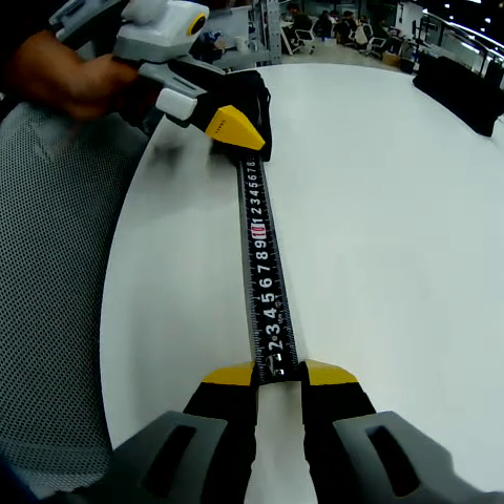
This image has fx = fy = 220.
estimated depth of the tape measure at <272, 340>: 12 cm
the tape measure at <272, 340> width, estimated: 2 cm
